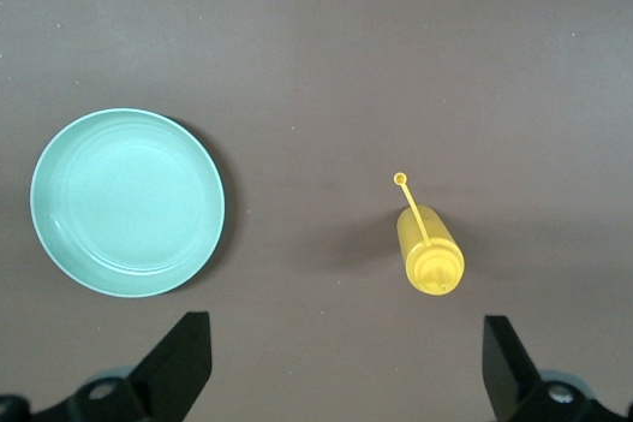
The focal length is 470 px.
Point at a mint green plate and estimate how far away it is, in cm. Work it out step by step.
Pixel: (129, 192)
Edges: (30, 203), (224, 203)
Size in the image = 224 - 30 = 194 px
Real size ≈ 19.8 cm
Depth = focal length × real size / size in the image = 470 × 19.8 / 194 = 48.0 cm
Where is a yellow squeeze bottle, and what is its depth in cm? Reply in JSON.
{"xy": [433, 256], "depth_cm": 36.5}
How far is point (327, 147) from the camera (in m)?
0.501
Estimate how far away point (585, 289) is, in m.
0.521
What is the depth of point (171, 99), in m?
0.493
